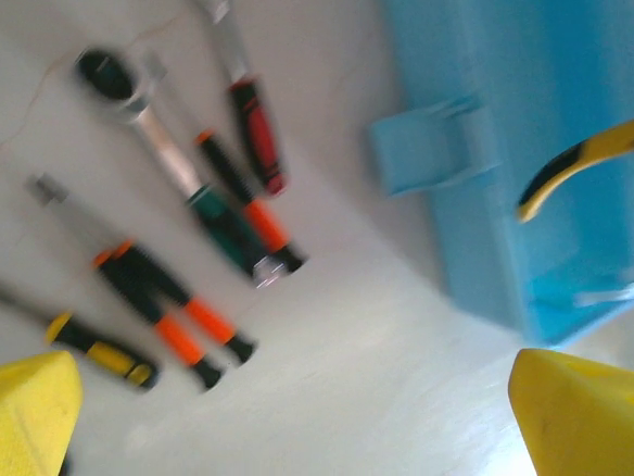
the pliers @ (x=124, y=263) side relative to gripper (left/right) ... left
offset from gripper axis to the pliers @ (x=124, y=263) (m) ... left 0.086 and down 0.046
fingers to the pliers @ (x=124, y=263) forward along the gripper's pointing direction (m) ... 0.117
